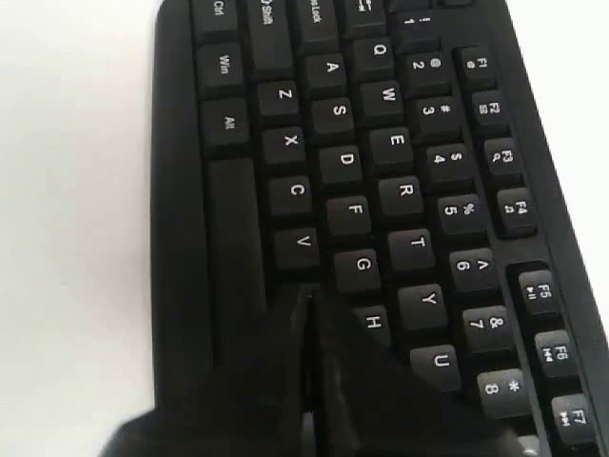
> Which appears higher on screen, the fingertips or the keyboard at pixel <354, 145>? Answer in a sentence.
In the photo, the keyboard at pixel <354, 145> appears higher than the fingertips.
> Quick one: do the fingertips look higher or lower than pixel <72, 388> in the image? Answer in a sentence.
The fingertips are higher in the image.
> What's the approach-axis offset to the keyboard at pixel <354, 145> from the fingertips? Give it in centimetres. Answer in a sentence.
The approach-axis offset between the TCP and the keyboard at pixel <354, 145> is 6.8 centimetres.
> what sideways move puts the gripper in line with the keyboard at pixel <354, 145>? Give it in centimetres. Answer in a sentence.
The lateral shift required before the jaws line up with the keyboard at pixel <354, 145> is 1.8 centimetres to the right.
